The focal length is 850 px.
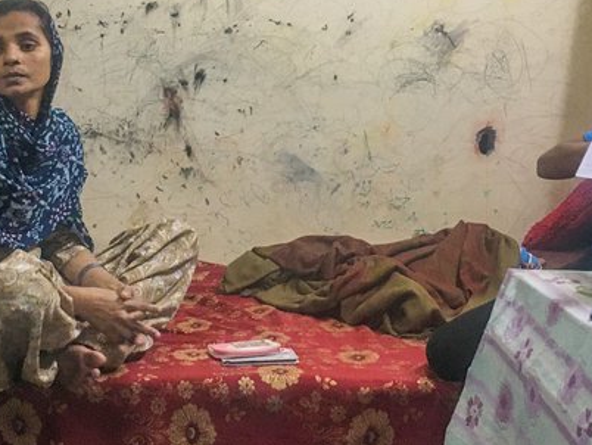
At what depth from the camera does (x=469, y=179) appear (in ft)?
8.76

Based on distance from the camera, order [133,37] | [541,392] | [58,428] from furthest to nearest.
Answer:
[133,37]
[58,428]
[541,392]

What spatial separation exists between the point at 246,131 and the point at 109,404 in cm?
118

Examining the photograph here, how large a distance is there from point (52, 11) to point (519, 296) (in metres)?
1.75

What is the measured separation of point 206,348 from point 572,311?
0.87 m

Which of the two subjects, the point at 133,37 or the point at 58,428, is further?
the point at 133,37

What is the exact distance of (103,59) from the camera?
2.54 meters

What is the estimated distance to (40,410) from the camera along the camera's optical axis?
162cm

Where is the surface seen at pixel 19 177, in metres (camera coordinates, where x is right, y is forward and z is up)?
(-0.57, 1.72, 0.09)

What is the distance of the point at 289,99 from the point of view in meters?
2.59

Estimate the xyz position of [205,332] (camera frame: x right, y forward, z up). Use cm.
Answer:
(-21, 198, -26)

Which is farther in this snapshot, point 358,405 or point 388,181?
point 388,181

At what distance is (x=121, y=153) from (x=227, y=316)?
2.41 ft

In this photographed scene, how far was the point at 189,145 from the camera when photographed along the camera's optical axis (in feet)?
8.52

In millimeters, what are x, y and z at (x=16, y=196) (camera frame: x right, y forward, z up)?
(-579, 1718, 53)

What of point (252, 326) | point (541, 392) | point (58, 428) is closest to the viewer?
point (541, 392)

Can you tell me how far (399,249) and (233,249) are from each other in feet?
1.72

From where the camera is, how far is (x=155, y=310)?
5.85 ft

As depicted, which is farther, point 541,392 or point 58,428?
point 58,428

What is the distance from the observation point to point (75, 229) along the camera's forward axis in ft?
6.23

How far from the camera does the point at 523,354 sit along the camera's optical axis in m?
1.28

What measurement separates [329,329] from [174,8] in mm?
1107

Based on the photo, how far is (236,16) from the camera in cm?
254
